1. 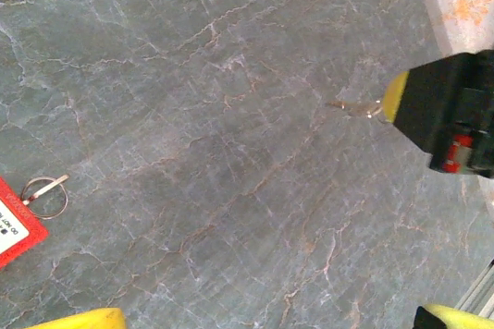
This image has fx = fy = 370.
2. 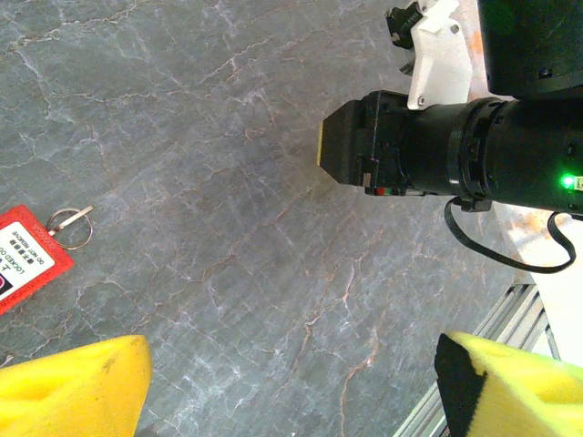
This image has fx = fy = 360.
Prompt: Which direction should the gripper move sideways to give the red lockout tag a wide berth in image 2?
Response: right

